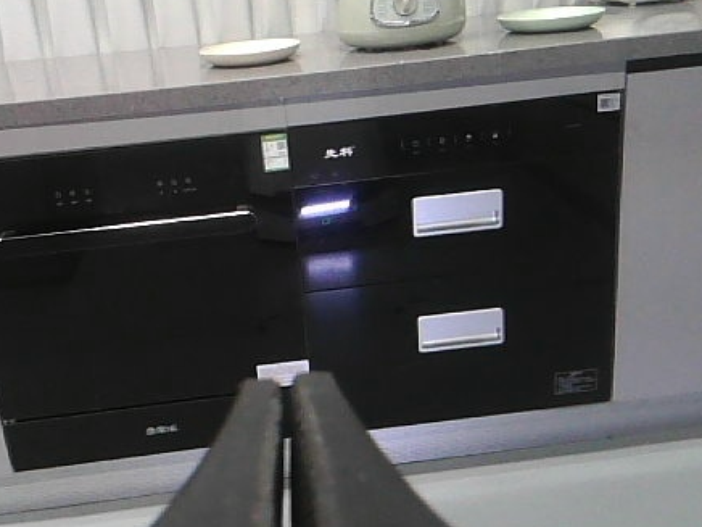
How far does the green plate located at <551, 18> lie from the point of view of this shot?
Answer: 1.49 m
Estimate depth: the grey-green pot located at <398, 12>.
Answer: 1.40 m
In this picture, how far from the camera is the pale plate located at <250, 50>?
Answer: 1.55 m
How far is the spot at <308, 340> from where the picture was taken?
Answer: 1.51 m
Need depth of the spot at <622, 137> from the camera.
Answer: 1.46 m
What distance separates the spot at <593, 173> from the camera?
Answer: 1.47 m
